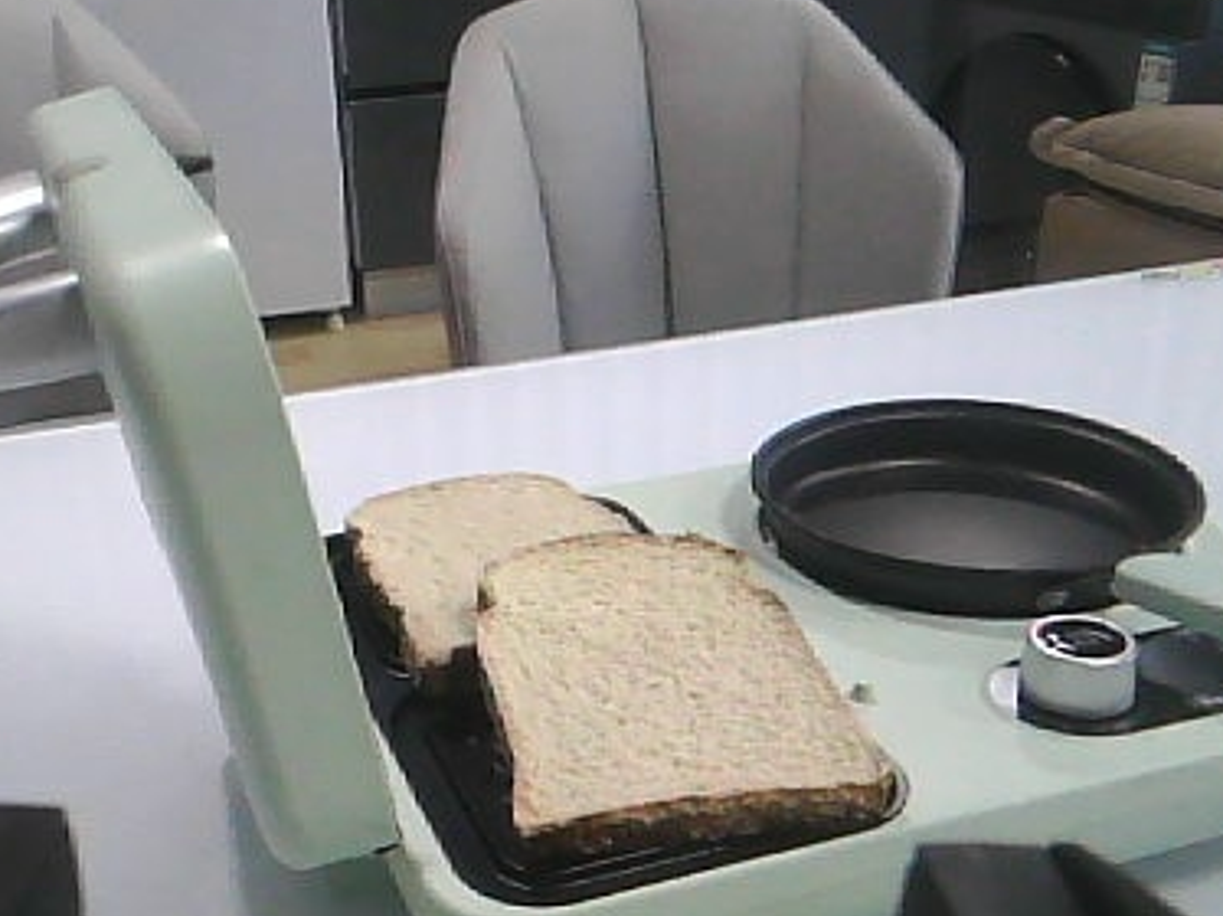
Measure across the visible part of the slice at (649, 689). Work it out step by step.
True size ≈ 10.3 cm
Edges: (493, 702), (825, 675)
Size in pixels = √((825 − 493)² + (702 − 675)²) = 333 px
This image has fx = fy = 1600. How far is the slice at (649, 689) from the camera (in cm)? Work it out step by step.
Depth = focal length × true size / size in pixels = 1600 × 10.3 / 333 = 49.5 cm
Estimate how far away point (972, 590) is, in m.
0.546
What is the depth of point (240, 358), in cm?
33.3
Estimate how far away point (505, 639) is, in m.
0.499
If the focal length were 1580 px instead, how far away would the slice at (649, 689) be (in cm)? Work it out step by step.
Depth = focal length × true size / size in pixels = 1580 × 10.3 / 333 = 48.9 cm
